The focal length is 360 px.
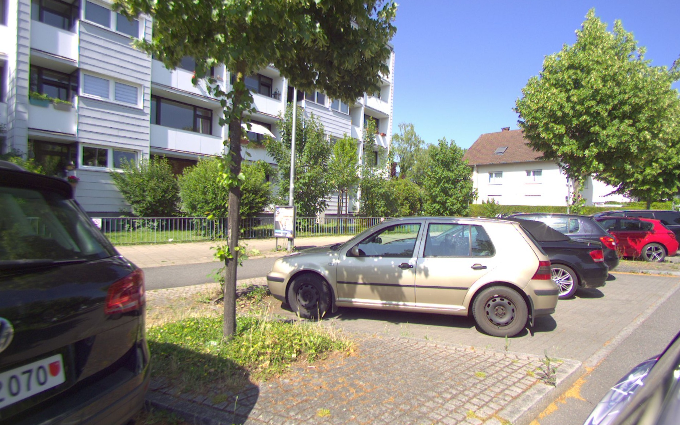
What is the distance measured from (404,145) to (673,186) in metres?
48.8

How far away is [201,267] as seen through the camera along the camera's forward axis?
7.88 meters

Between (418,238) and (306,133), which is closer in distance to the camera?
(418,238)

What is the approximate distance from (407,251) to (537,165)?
4210 centimetres

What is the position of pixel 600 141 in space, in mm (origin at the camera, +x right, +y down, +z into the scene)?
(7155, -1867, 10099)

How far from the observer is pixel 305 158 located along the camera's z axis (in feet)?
50.9

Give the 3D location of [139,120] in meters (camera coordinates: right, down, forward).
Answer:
(-8.33, -3.67, 14.83)

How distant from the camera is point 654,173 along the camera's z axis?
57.0 ft

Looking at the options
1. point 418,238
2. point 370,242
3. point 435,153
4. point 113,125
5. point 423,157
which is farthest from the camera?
point 423,157

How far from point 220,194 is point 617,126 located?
11.7m

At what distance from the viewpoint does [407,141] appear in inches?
2568

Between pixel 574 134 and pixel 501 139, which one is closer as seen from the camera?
pixel 574 134

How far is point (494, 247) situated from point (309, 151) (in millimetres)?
11654

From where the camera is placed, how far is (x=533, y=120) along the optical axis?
432 inches

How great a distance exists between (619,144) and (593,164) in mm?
764

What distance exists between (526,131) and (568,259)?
21.5 feet

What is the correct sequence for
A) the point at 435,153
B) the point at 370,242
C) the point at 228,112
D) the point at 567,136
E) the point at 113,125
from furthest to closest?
the point at 435,153
the point at 113,125
the point at 567,136
the point at 370,242
the point at 228,112

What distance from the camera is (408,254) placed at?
15.6ft

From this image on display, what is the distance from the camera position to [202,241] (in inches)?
468

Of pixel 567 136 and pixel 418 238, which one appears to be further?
pixel 567 136

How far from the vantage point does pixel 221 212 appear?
40.5ft

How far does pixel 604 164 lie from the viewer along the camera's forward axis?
10152mm

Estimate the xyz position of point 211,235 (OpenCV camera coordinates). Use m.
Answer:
(-4.46, 0.76, 12.43)
